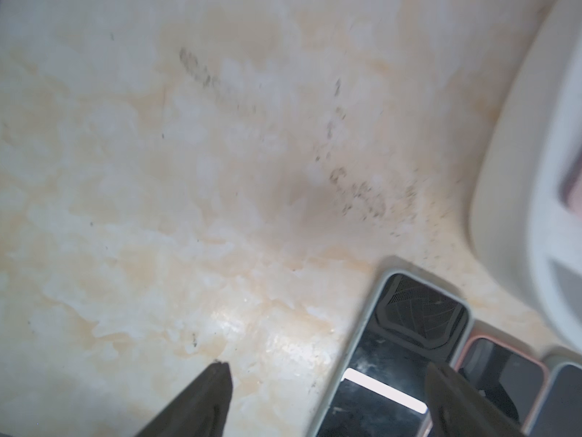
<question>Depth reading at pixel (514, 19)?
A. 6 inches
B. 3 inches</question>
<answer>A.</answer>
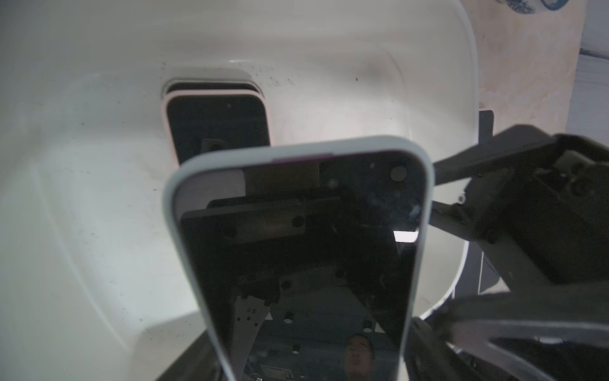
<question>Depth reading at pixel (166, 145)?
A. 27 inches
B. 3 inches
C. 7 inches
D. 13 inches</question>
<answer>C.</answer>
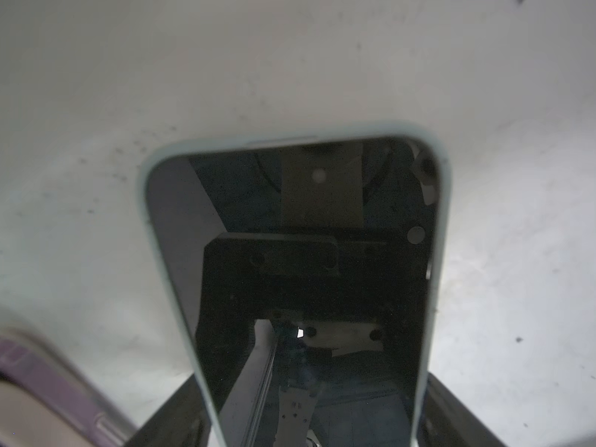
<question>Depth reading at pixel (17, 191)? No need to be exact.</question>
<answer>3 inches</answer>
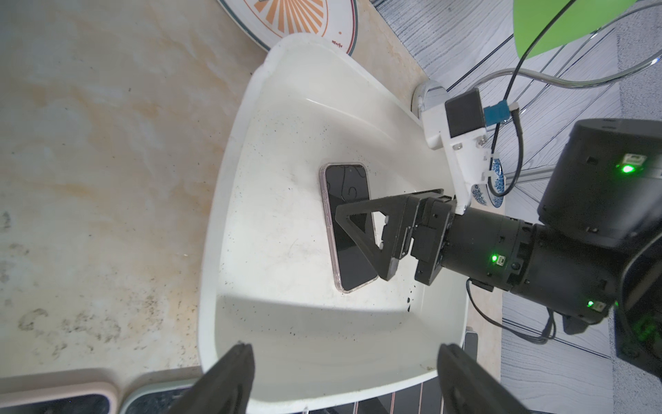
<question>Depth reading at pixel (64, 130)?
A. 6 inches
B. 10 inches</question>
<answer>A.</answer>
